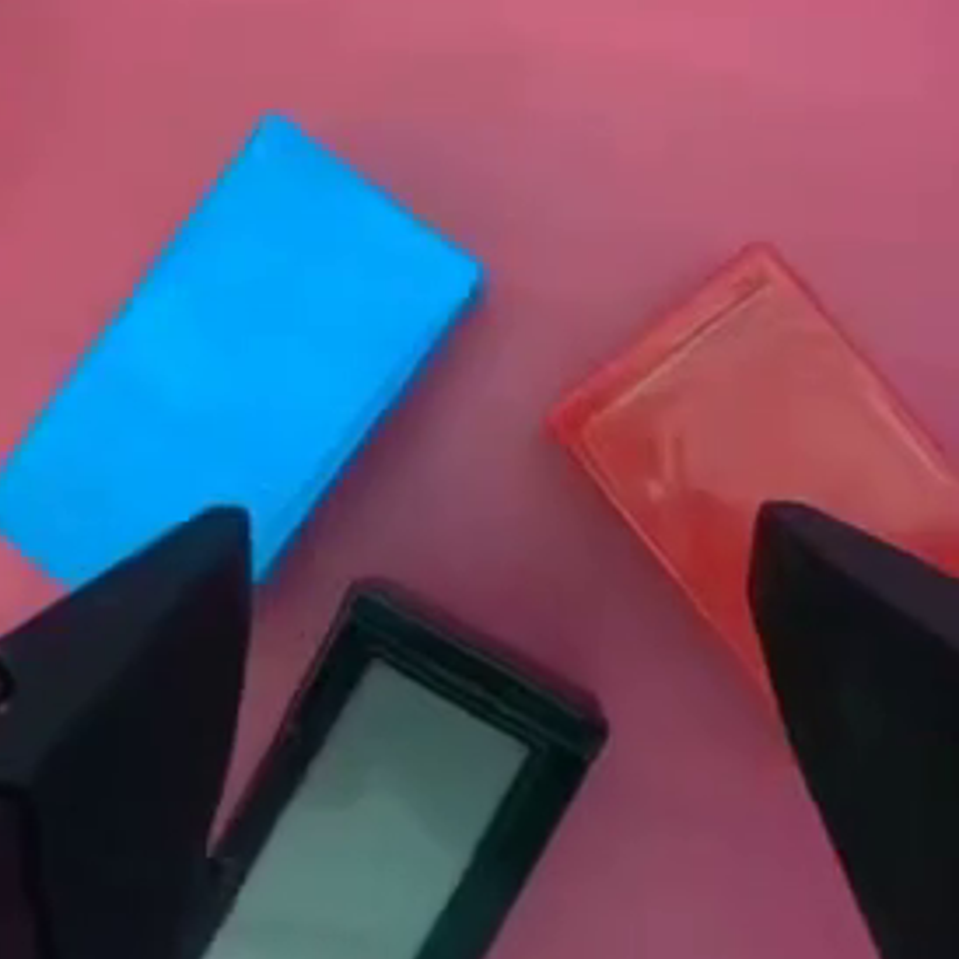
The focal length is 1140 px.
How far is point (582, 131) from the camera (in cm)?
15.8
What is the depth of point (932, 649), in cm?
7.6
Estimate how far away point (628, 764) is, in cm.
14.9
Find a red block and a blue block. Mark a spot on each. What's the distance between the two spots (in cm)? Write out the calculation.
Red block: at (799, 453), depth ≈ 13.4 cm
Blue block: at (232, 348), depth ≈ 13.8 cm
Offset across the image ≈ 6.9 cm
Depth offset = 13.8 - 13.4 = 0.4 cm
Distance = √(offset across the image² + depth offset²) = √(6.9² + 0.4²) = 6.9 cm
